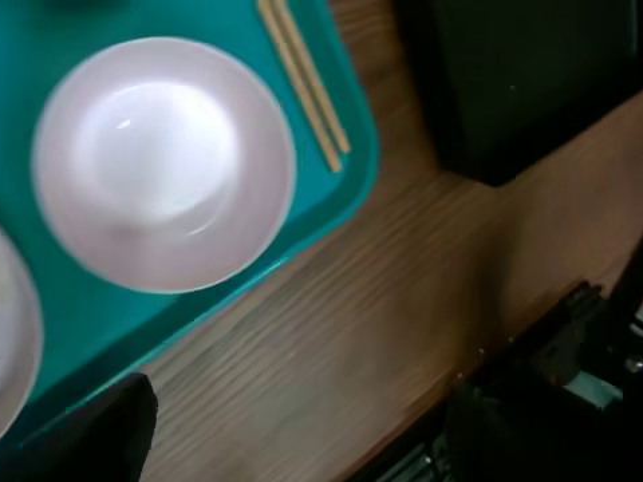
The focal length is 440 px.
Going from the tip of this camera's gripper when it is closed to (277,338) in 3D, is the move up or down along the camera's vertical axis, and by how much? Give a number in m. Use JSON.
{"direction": "down", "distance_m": 0.035}

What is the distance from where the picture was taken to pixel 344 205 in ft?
0.947

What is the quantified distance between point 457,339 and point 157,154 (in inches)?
11.73

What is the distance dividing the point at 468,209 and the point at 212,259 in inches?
8.84

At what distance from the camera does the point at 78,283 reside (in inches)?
9.27

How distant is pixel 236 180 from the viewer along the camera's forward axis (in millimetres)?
256

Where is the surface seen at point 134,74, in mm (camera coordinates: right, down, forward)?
(-92, -82, 208)

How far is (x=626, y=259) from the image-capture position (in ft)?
1.626

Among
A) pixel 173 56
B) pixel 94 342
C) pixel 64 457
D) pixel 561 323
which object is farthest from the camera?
pixel 561 323

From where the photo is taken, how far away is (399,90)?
1.011 ft

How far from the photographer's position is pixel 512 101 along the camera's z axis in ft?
1.171

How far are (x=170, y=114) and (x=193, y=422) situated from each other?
0.201 metres

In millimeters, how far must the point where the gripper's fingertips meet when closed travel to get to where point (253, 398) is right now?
232

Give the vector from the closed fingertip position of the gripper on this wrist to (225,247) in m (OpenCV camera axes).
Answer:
(-0.048, -0.031, 0.146)

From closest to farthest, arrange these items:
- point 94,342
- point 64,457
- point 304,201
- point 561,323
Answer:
point 64,457 → point 94,342 → point 304,201 → point 561,323

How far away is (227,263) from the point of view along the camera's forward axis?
232mm

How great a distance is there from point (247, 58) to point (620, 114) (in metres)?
0.381

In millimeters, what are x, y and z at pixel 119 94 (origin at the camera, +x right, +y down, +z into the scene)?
(-102, -74, 215)

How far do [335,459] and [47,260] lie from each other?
26.9 cm

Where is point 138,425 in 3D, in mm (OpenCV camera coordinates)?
(-36, 36, 84)

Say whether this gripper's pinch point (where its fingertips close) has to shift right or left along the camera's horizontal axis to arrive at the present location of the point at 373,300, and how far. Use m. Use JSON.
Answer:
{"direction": "right", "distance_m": 0.045}

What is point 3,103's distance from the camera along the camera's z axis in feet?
0.664

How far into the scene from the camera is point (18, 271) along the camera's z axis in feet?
0.684

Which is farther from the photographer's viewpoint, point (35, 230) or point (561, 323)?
point (561, 323)

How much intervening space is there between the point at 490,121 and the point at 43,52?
30.7cm

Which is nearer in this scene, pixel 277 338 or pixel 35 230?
pixel 35 230

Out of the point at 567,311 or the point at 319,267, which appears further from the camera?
the point at 567,311
